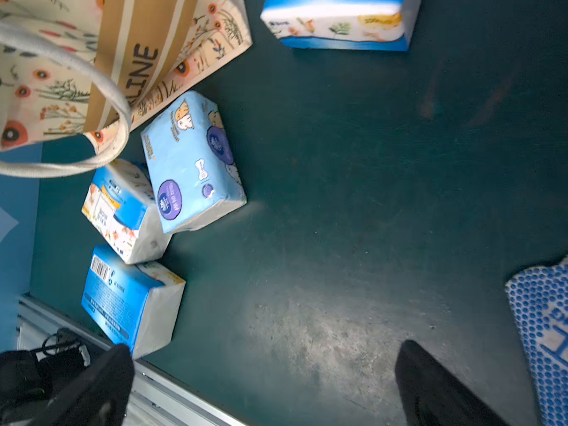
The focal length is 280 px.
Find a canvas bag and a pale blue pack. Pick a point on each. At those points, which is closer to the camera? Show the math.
Canvas bag: at (29, 86), depth ≈ 27.3 cm
Pale blue pack: at (186, 146), depth ≈ 33.3 cm
Comparison: 27.3 < 33.3
Closer to the camera: canvas bag
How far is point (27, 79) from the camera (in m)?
0.27
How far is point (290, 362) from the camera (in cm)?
31.0
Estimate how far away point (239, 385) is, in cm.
34.4
